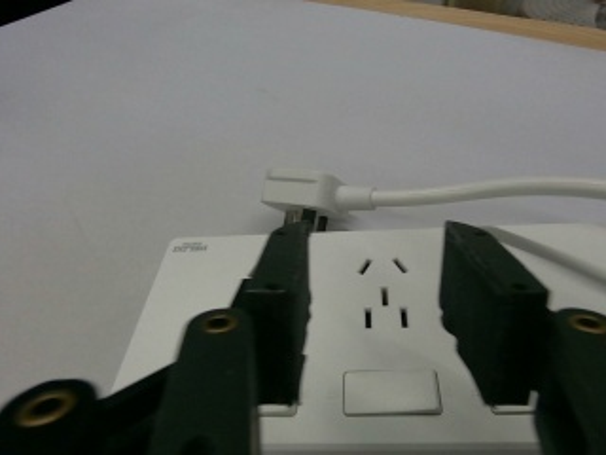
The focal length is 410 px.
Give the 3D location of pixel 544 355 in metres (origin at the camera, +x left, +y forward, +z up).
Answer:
(-0.040, 0.064, -0.021)

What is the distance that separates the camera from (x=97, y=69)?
383mm

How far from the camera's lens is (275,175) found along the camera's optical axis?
0.619 feet

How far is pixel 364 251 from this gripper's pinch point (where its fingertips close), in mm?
54

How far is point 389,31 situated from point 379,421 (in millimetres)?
348

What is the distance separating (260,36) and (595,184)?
0.342 m

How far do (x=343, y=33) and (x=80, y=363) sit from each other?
0.333m

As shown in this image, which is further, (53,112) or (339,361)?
(53,112)

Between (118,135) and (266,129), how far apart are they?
105 mm

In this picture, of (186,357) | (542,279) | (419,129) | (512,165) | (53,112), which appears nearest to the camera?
(186,357)

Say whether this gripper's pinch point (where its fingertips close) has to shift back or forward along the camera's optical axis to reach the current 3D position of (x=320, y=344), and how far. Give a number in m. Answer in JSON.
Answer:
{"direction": "forward", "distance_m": 0.028}

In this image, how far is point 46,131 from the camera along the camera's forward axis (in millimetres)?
314

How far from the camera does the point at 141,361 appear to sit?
144 millimetres

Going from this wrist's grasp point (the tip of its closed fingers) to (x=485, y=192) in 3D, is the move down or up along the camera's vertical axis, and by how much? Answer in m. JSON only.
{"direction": "up", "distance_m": 0.020}

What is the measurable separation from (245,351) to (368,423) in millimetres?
74

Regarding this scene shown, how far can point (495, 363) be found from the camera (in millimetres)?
70

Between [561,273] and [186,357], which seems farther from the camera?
[561,273]

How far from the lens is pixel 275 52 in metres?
0.363

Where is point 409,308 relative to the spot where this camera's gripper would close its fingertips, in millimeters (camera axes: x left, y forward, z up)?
(-19, 32, -22)

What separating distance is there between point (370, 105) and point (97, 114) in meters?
0.204

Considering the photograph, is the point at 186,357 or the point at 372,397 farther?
the point at 372,397

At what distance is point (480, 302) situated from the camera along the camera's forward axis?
0.244ft

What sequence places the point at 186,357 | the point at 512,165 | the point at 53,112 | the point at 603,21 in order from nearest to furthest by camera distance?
the point at 186,357 < the point at 512,165 < the point at 53,112 < the point at 603,21

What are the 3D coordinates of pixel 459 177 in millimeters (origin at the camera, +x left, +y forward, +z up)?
(-87, 221, 28)

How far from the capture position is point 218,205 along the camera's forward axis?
9.11 inches

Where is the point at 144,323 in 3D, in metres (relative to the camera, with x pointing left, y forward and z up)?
(0.058, 0.157, -0.035)

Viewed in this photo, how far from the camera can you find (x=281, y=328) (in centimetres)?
7.4
